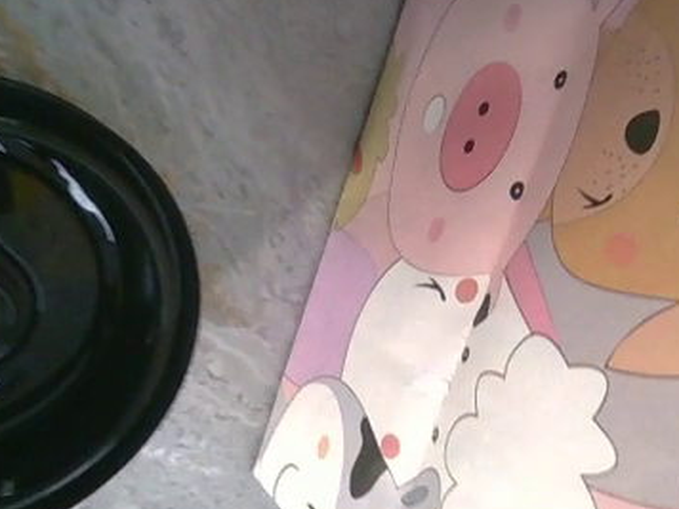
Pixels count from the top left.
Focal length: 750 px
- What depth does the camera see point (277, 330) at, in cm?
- Close to 20.3 centimeters.
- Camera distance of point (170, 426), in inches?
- Point (170, 426) sits about 7.7 inches away.
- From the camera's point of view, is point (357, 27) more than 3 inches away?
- yes
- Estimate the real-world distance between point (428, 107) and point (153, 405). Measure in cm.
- Approximately 8.8 centimeters.
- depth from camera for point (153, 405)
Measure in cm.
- Somewhere near 15.8 centimeters.
